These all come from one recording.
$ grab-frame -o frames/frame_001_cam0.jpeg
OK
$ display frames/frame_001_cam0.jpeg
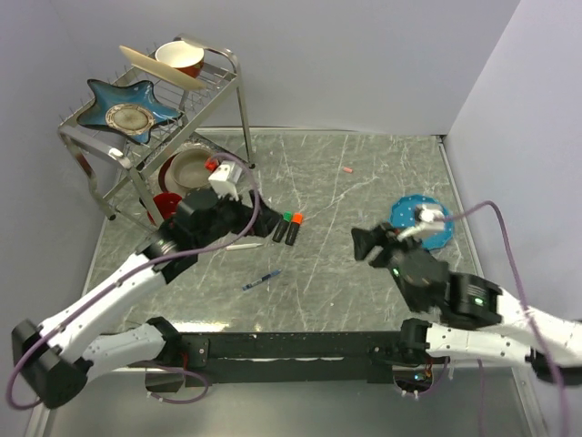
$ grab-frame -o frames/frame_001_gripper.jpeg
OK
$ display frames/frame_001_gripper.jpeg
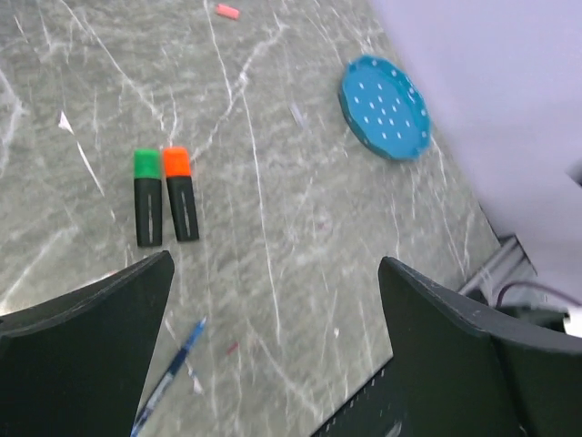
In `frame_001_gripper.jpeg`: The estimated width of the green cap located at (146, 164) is 1 inch.
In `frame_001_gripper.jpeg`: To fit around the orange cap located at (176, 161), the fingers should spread 1 inch.
